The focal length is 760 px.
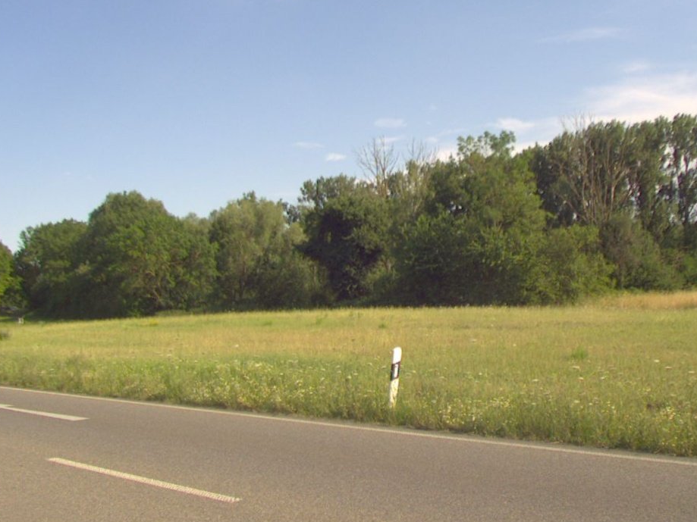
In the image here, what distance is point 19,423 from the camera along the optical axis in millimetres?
11016

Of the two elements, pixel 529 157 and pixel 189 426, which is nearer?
pixel 189 426

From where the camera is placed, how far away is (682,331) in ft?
59.7

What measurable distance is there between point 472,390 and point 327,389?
109 inches

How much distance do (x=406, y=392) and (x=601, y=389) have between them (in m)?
2.75

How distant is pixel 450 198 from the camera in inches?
2516

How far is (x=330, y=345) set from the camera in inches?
754

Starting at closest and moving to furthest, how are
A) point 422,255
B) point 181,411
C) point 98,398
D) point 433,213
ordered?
point 181,411
point 98,398
point 422,255
point 433,213

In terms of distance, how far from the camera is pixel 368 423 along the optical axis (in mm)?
10232

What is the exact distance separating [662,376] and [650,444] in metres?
3.48

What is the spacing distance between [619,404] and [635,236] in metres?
67.6

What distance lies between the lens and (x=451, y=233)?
59984 millimetres

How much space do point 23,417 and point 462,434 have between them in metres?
7.01

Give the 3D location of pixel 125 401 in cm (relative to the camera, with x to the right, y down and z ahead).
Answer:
(-418, 256, 1418)

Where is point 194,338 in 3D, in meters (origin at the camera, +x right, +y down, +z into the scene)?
(-5.29, 2.60, 26.12)

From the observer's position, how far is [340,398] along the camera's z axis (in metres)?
11.2

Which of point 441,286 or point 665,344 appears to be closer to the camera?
point 665,344

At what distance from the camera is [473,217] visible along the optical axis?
59.0m

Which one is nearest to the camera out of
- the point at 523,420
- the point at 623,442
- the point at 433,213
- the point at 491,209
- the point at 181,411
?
the point at 623,442

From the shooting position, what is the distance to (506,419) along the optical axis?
363 inches

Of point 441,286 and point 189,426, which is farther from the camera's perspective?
point 441,286

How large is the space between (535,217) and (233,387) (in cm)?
4494

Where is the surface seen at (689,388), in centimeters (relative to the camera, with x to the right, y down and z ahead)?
(474, 172, 1030)
